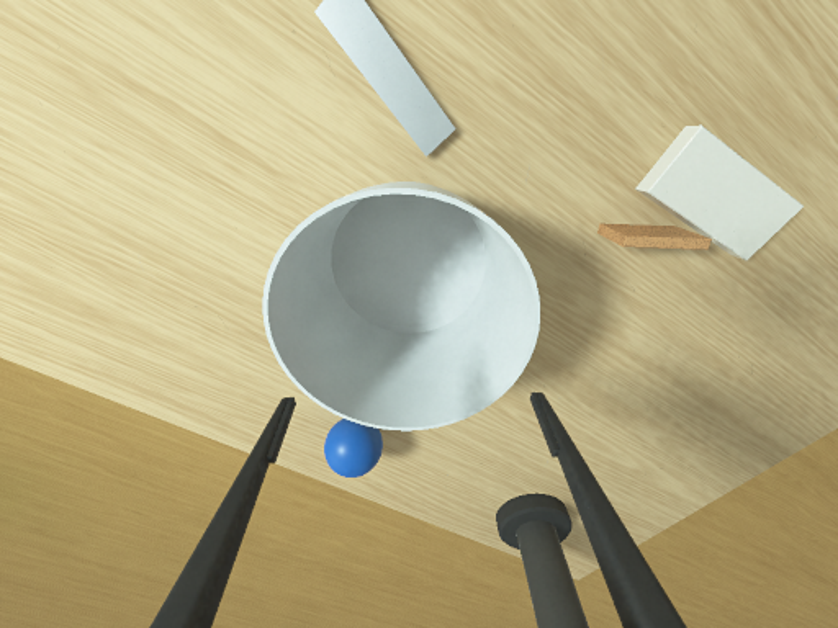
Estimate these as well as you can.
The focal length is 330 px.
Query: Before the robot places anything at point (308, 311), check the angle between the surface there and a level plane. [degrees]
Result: 85
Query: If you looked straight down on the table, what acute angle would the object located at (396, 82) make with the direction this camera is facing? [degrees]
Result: 42
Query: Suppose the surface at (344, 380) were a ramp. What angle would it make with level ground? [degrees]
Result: 86
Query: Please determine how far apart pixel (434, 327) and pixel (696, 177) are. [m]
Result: 0.21
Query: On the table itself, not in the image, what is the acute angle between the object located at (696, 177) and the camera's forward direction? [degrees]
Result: 62
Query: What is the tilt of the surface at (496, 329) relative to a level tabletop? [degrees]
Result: 85
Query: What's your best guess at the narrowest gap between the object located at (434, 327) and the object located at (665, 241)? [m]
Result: 0.08
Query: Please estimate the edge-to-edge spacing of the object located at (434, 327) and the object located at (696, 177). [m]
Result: 0.11
